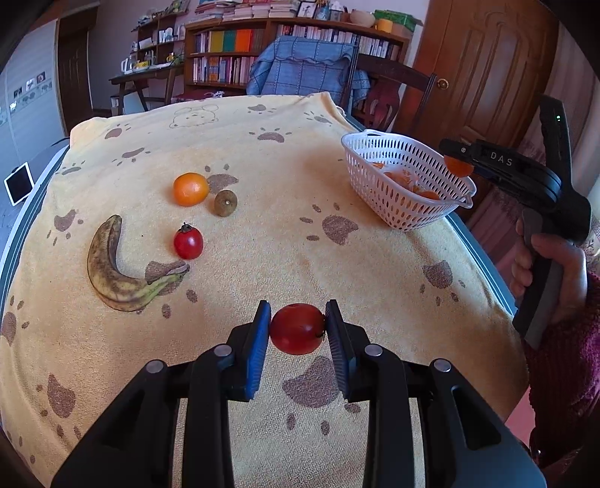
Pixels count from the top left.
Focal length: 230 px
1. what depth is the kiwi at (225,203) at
About 228 millimeters
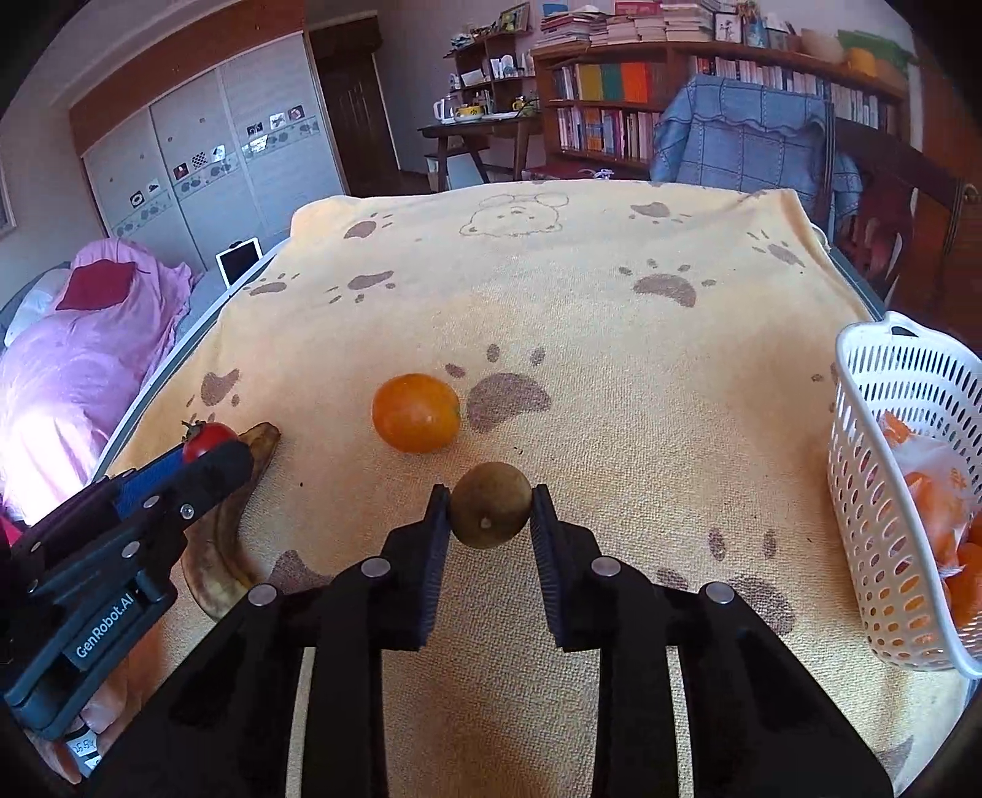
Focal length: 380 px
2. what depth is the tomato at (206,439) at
About 120 millimeters
